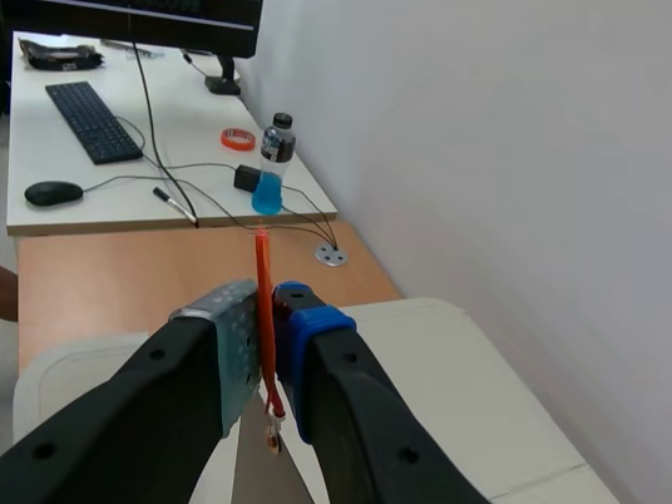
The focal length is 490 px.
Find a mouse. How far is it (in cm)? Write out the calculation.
Pixel: (55, 193)
Opposite edges: (26, 197), (81, 188)
Apparent span = √((81 − 26)² + (197 − 188)²) = 56 px
Actual span ≈ 10.4 cm
Depth = focal length × actual span / apparent span = 490 × 10.4 / 56 = 91.0 cm
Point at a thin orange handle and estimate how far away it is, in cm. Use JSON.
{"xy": [263, 305], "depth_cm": 12.1}
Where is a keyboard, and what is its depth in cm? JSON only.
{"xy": [93, 120], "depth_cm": 120.3}
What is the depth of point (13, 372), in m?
1.452
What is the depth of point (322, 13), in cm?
118.4
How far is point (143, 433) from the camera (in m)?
0.077
